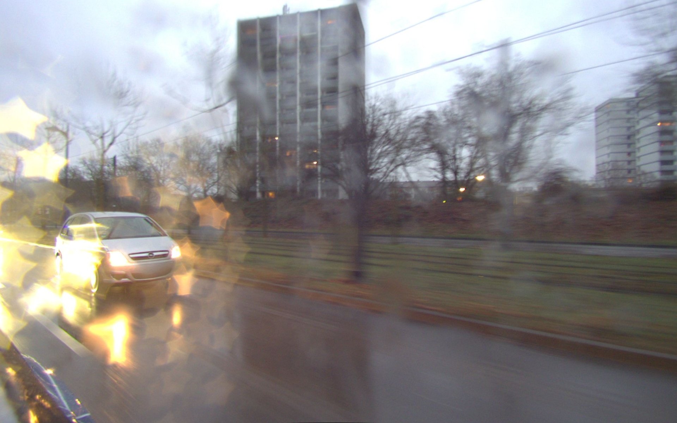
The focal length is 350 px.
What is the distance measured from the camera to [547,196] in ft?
83.5

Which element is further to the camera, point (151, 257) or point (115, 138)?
point (115, 138)

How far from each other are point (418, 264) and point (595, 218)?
18.2 metres

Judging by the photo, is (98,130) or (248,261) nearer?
(248,261)

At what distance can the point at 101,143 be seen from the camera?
15968 millimetres

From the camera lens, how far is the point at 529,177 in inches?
912

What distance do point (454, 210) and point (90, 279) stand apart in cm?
2496

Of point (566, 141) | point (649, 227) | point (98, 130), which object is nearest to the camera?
point (98, 130)

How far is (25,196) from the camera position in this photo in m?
60.5

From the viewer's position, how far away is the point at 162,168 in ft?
173

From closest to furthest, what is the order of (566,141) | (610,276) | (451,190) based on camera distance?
(610,276), (566,141), (451,190)

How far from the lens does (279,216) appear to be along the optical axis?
39552 mm

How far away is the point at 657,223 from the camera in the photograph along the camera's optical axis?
19.1 m

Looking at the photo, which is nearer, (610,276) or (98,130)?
(610,276)

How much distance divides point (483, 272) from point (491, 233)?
17042 mm

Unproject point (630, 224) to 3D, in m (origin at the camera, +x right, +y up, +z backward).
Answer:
(16.75, -0.77, -19.84)

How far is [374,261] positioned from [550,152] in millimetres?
22324

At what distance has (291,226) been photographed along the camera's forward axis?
36503mm

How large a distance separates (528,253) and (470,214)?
14.6 metres

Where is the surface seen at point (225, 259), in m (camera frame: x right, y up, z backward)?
(-3.34, -1.49, -10.94)

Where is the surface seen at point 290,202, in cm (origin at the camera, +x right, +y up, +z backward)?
(-516, 89, -4269)

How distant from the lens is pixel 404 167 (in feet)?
117

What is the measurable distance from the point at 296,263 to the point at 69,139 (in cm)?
2228
